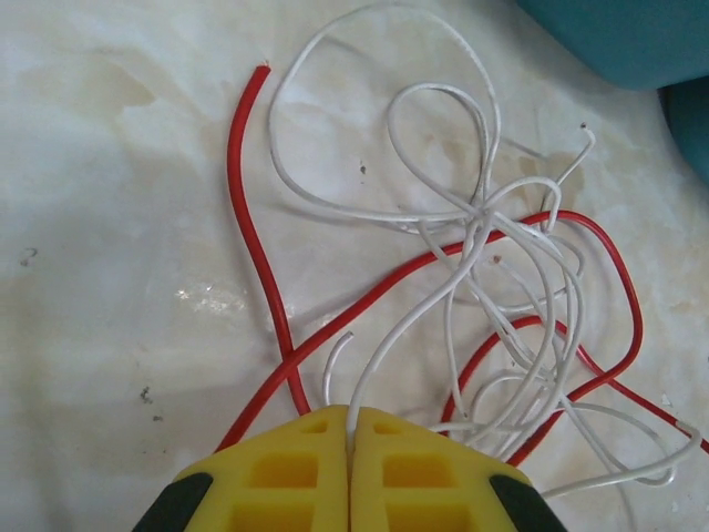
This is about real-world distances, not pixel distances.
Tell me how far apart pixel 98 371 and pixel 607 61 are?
18.6 centimetres

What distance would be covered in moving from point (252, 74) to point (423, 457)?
94 mm

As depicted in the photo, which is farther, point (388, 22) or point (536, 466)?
point (536, 466)

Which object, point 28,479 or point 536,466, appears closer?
point 28,479

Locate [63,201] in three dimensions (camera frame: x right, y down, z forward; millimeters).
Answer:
(-58, -14, 88)

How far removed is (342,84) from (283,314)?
2.57 inches

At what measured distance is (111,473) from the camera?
9.2cm

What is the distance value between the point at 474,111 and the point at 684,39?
65 mm

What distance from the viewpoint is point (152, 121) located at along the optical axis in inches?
3.80

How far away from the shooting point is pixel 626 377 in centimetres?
19.2

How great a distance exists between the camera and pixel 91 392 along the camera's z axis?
0.090m

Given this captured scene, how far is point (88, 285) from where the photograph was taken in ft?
0.296

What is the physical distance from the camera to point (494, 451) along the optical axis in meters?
0.144

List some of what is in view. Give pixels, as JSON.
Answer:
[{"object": "whitish cable", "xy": [465, 222]}, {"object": "red cable", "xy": [246, 223]}]

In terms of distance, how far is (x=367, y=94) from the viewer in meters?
0.125

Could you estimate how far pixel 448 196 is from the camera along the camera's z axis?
13.9 cm

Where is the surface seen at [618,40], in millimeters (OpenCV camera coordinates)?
(90, -76, 143)

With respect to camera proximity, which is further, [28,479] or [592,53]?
[592,53]
